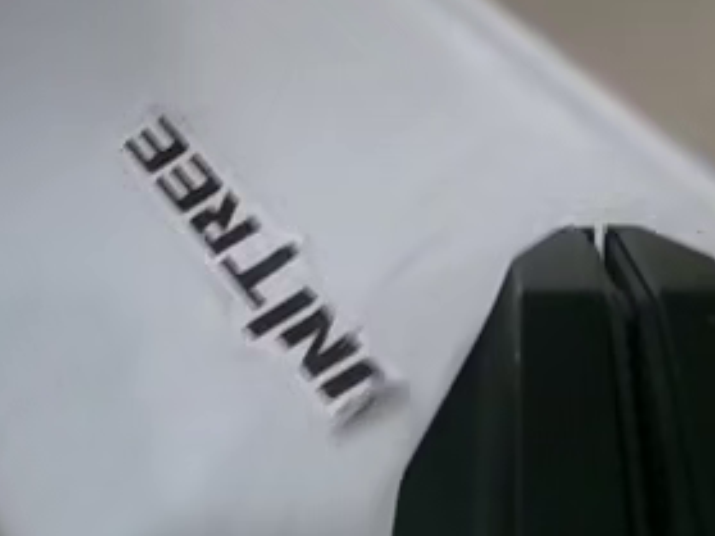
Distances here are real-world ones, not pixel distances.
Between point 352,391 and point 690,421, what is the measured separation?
0.047m

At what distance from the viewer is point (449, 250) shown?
10.7 centimetres

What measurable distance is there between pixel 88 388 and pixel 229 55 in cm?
4.3

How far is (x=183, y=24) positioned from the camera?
5.31 inches

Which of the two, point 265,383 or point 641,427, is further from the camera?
point 265,383

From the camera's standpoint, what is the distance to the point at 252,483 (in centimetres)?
10.7

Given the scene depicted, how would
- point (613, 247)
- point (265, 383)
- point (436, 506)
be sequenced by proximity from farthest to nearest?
point (265, 383) → point (613, 247) → point (436, 506)

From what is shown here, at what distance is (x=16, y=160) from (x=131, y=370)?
0.037m

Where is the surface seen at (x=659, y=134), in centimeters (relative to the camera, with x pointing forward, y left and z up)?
(10.4, -3.2, 1.4)

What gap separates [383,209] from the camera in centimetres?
11.3

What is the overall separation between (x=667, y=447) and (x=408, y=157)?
5.8 centimetres

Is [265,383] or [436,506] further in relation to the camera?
[265,383]

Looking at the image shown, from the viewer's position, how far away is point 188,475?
111 mm

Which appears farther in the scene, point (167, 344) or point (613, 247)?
point (167, 344)

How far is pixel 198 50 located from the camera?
13.2cm

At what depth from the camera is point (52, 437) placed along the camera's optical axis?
121 mm

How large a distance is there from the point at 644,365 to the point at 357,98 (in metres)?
0.060

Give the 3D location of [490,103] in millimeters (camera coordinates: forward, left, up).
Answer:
(112, -15, 18)

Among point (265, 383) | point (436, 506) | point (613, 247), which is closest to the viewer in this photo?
point (436, 506)

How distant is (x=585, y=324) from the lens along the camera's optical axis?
0.236 ft

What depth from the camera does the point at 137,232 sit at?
4.95 inches

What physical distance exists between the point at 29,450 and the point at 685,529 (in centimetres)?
8.3

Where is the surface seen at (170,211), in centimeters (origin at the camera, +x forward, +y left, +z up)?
(12.5, 2.2, 0.7)
